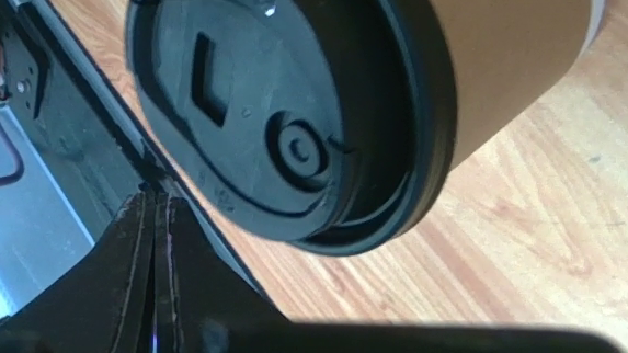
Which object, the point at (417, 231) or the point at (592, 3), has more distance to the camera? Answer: the point at (417, 231)
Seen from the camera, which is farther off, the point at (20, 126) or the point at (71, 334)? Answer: the point at (20, 126)
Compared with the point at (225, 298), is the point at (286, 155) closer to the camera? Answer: no
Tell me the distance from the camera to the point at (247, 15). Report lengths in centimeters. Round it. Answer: ~14 cm
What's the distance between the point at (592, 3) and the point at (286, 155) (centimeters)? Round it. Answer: ~9 cm
